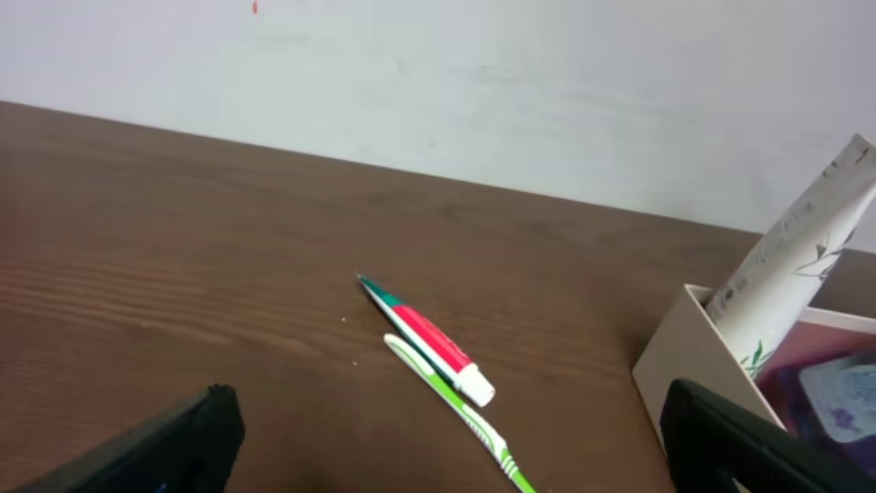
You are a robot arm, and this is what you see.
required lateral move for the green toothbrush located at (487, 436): right
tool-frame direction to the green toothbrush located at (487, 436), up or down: down
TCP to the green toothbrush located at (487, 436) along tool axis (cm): 12.6
